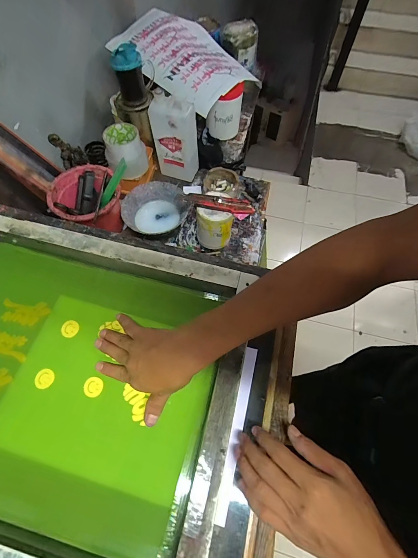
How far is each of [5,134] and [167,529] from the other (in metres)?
0.76

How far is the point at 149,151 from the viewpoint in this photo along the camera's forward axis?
0.77 metres

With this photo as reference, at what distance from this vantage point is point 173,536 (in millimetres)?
329

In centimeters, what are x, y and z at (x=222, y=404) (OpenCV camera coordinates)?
(1.6, 15.8, 35.8)

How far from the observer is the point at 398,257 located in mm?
263

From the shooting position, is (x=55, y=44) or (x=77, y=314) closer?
(x=77, y=314)

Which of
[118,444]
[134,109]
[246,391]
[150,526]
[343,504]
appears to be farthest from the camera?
[134,109]

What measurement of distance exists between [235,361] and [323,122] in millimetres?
2335

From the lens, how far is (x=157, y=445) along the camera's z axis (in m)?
0.38

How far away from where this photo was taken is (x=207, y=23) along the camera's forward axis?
920 mm

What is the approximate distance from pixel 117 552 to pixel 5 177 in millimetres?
674

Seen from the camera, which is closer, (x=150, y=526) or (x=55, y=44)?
(x=150, y=526)

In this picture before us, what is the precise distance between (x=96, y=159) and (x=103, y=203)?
0.25 m

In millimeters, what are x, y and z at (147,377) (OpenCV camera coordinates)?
(-74, 119, 340)

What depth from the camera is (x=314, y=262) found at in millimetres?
300

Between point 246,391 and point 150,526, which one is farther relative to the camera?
point 246,391

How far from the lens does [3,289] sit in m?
0.46

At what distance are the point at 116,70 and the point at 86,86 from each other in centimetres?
31.2

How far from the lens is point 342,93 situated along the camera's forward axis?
2.17 metres

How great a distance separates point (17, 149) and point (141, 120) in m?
0.31

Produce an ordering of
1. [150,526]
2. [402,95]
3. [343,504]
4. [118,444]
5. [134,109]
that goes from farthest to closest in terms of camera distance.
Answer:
[402,95] > [134,109] > [118,444] > [150,526] > [343,504]

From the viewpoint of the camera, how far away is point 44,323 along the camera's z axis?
0.44 meters

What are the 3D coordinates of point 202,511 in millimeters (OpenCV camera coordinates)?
(-7, 251, 309)
